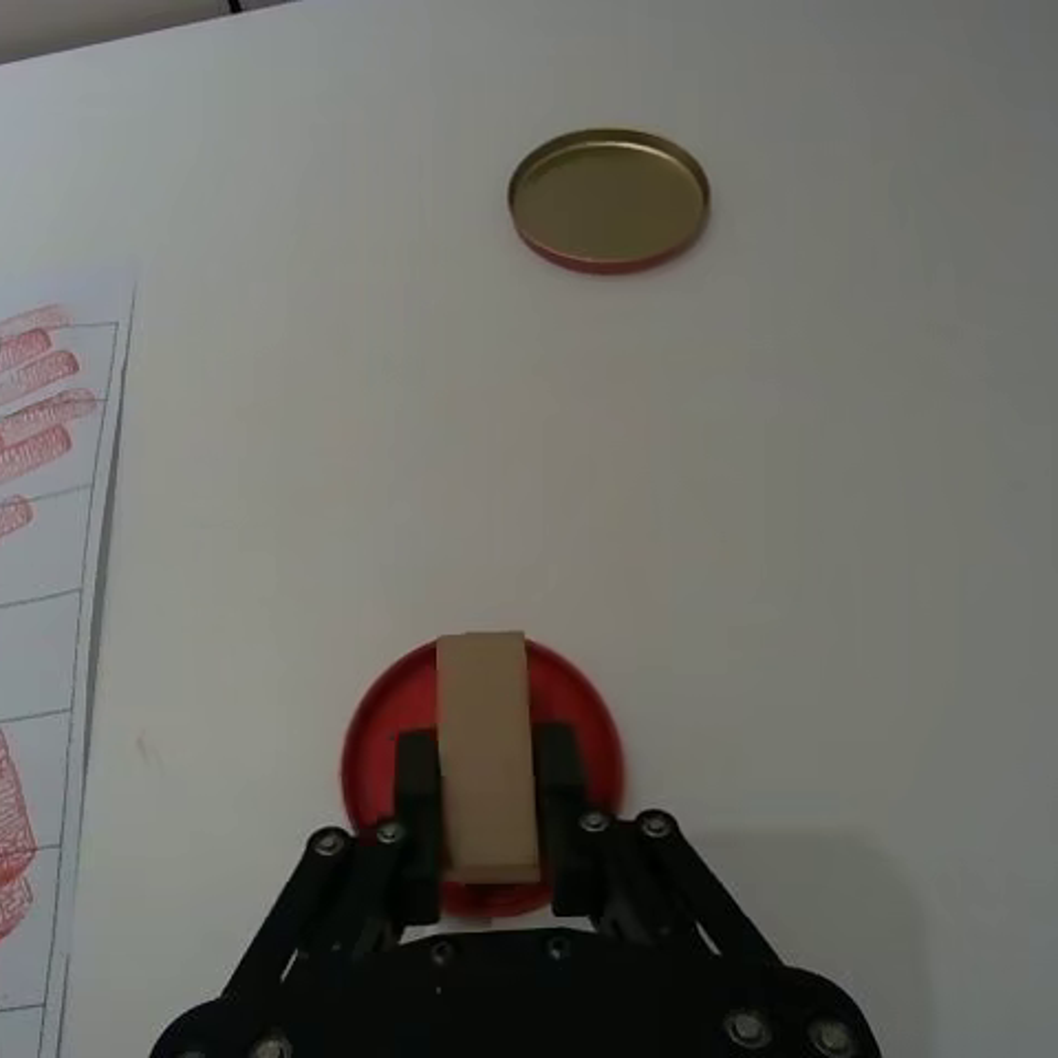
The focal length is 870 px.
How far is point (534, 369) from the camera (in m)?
0.269
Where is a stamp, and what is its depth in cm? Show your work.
Pixel: (483, 737)
Endpoints: (477, 632), (494, 885)
Size in pixels = √((494 - 477)² + (885 - 632)²) = 254 px
Real size ≈ 4.7 cm
Distance = focal length × real size / size in pixels = 870 × 4.7 / 254 = 16.1 cm
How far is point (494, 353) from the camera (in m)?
0.273
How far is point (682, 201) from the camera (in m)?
0.297
